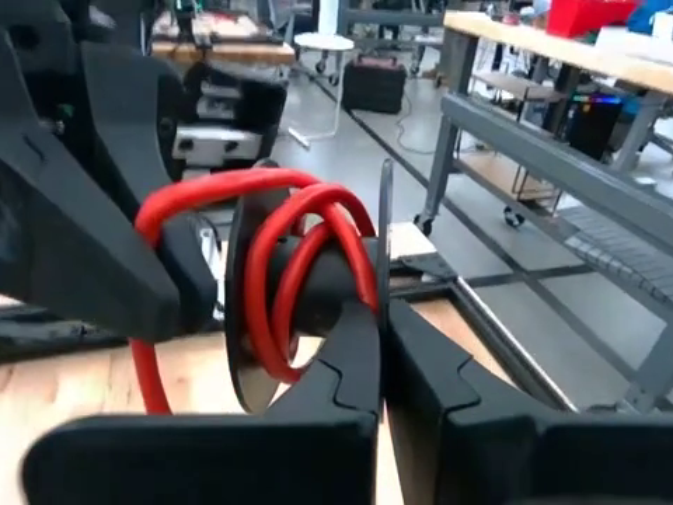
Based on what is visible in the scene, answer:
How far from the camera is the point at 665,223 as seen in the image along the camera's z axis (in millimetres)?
1086

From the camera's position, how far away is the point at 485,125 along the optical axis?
1.67m

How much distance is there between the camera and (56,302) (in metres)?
0.09

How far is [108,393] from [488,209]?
2.47m

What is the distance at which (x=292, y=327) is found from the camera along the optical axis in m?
0.11

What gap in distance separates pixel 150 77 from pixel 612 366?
188.4 cm

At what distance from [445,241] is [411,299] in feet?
5.73

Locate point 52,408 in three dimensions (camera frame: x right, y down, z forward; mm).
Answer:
(-262, 144, 414)

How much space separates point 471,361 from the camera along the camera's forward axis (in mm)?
74

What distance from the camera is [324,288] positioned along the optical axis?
4.33 inches

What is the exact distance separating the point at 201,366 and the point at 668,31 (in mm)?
1299

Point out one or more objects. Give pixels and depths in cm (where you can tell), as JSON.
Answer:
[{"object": "thin dark disc", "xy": [237, 300], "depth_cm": 10.4}, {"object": "thin red cord", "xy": [293, 267]}]

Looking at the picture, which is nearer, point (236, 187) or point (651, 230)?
point (236, 187)

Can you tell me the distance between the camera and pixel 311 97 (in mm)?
4246

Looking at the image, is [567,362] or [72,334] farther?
[567,362]

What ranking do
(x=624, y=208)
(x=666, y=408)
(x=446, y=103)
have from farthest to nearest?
(x=446, y=103) → (x=666, y=408) → (x=624, y=208)

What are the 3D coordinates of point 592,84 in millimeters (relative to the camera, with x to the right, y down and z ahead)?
(1761, -1154, 3104)

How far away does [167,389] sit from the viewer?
444 mm
